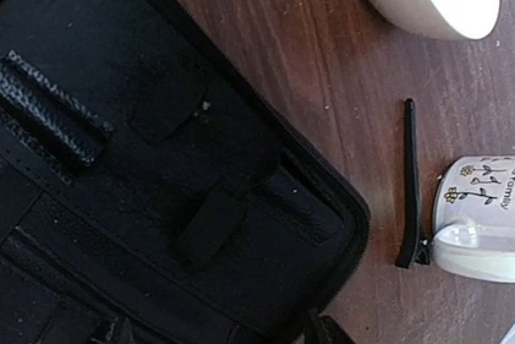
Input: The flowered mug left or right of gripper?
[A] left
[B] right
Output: [B]
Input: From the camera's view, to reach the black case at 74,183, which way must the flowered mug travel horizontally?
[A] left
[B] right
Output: [A]
